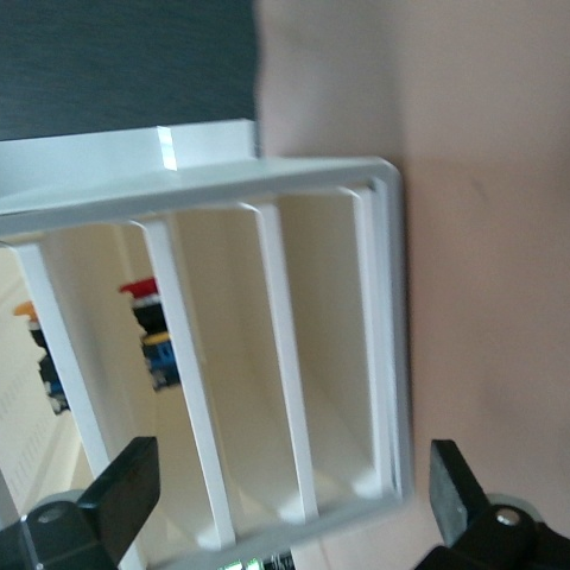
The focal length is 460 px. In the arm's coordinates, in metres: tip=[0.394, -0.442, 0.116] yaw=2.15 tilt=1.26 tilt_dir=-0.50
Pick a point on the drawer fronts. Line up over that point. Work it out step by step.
Drawer fronts: pixel (284, 356)
Where the gripper would land: (560, 376)
Error right in the picture ≈ -0.131 m
Error up in the picture ≈ -0.061 m, after correcting for the viewing angle (in raw pixels, the point is above the landing spot)
Picture right, in the arm's axes = (cos(yaw), sin(yaw)) = (cos(2.15), sin(2.15)) = (-0.547, 0.837)
Picture up, in the arm's axes = (-sin(yaw), cos(yaw)) = (-0.837, -0.547)
Move = error right × picture right + error up × picture up = -0.131 × (-0.547, 0.837) + (-0.061) × (-0.837, -0.547) = (0.123, -0.076) m
New position = tip + move = (0.394, -0.442) + (0.123, -0.076) = (0.517, -0.518) m
Length of the move = √(0.123² + (-0.076)²) = 0.145 m
Lined up before moving (within 0.02 m)? 0.145 ≥ 0.02, so no
